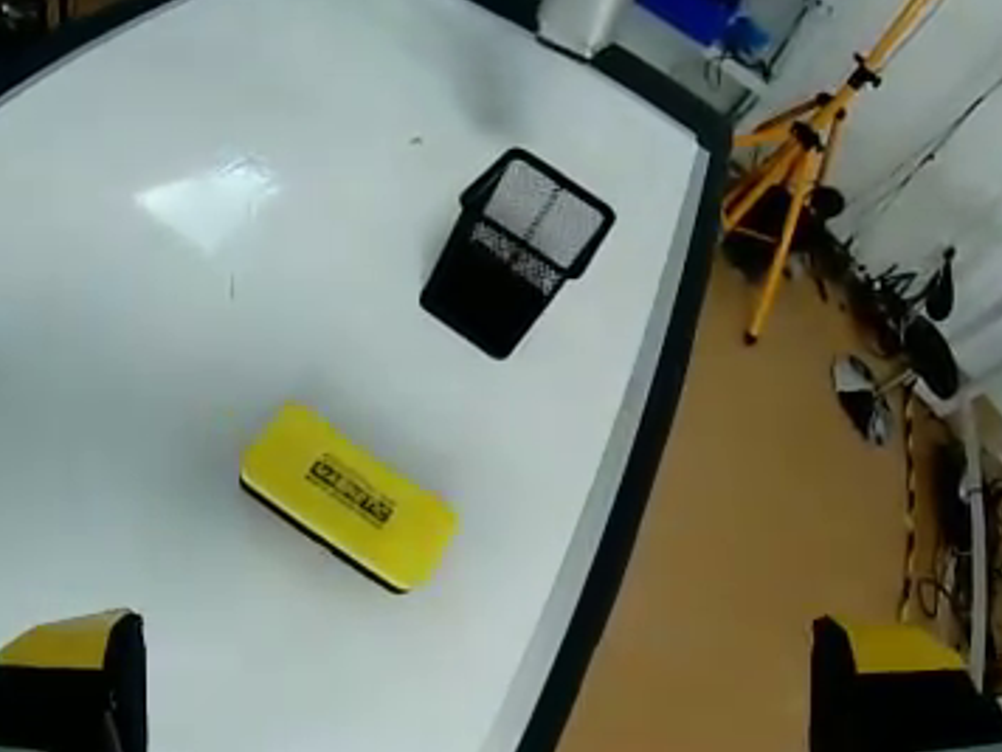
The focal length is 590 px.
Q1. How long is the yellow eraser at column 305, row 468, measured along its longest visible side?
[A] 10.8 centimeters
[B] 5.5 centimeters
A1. [A] 10.8 centimeters

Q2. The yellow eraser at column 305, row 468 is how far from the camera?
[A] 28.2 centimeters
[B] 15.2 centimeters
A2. [A] 28.2 centimeters

